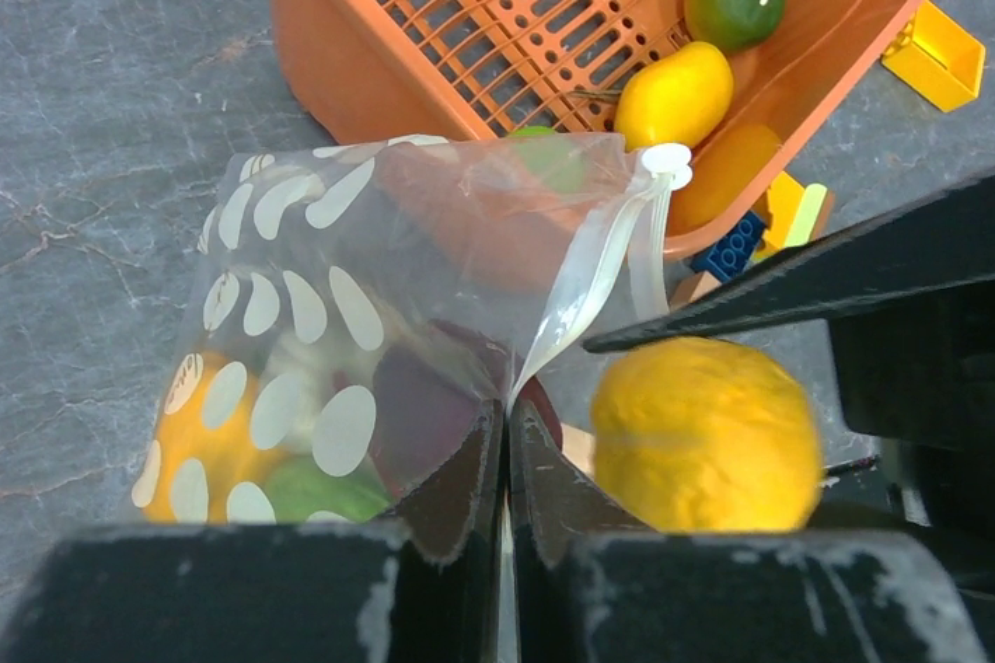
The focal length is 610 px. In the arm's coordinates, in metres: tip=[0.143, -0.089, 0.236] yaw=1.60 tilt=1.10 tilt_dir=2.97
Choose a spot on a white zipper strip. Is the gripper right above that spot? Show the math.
White zipper strip: pixel (583, 281)
Where the gripper would land: (369, 436)
Error right in the picture ≈ 0.008 m
Error up in the picture ≈ 0.028 m
Picture right, in the arm's axes = (cos(yaw), sin(yaw)) = (cos(1.60), sin(1.60)) = (-0.029, 1.000)
Picture up, in the arm's axes = (-sin(yaw), cos(yaw)) = (-1.000, -0.029)
Move = error right * picture right + error up * picture up = 0.008 * (-0.029, 1.000) + 0.028 * (-1.000, -0.029) = (-0.028, 0.007) m
Goal = tip + move = (0.143, -0.089) + (-0.028, 0.007) = (0.115, -0.082) m
Length of the move = sqrt((-0.028)^2 + 0.007^2) = 0.029 m
Lined up (within 0.02 m)? 0.029 >= 0.02, so no
